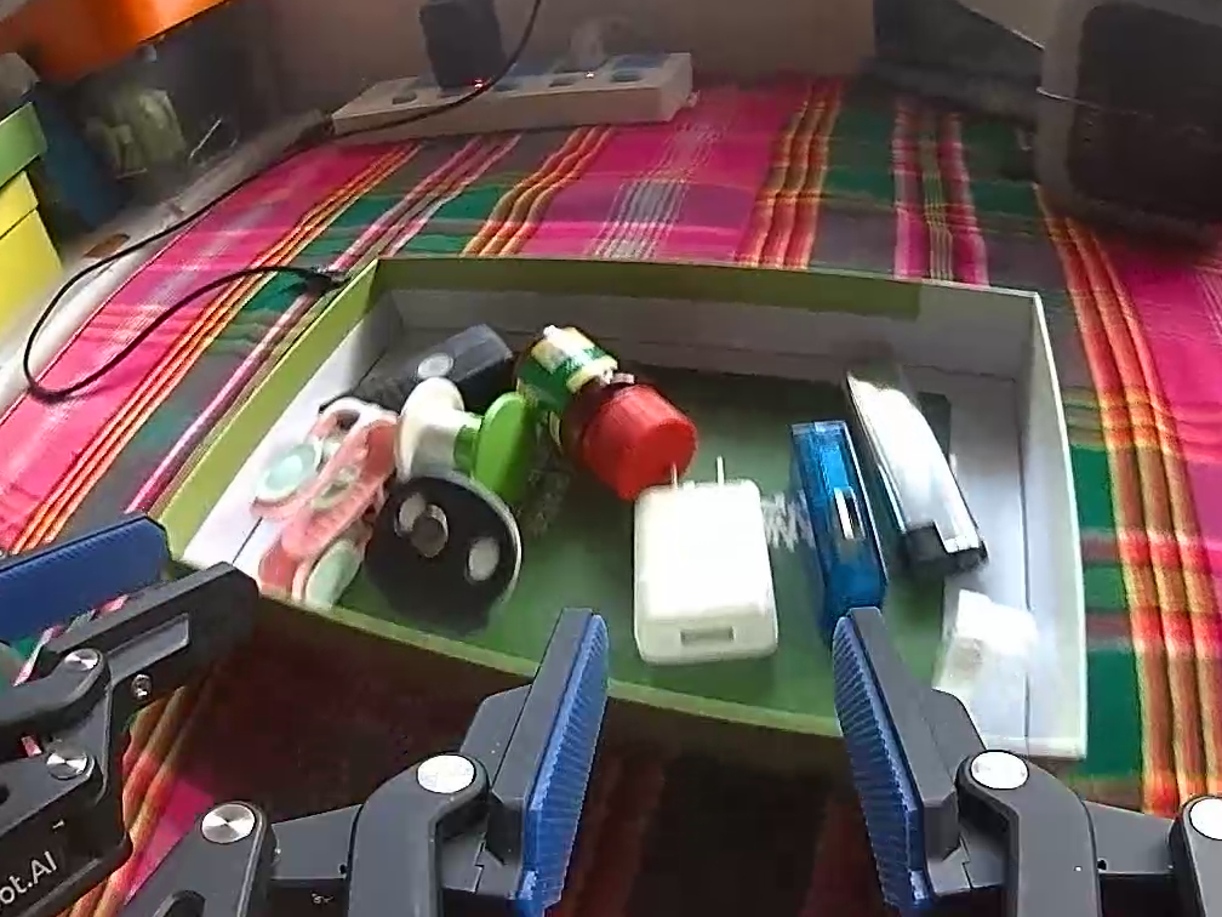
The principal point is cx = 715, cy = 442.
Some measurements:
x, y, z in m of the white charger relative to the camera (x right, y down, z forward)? (-0.001, 0.036, 0.164)
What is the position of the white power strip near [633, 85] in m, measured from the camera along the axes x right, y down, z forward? (-0.049, -0.217, 0.415)
